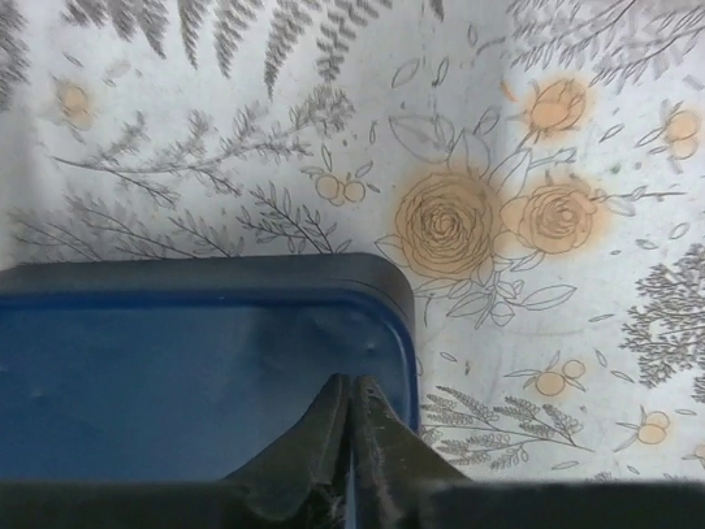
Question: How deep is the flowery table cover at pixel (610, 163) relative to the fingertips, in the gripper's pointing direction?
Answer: Approx. 93mm.

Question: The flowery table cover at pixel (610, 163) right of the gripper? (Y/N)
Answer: Y.

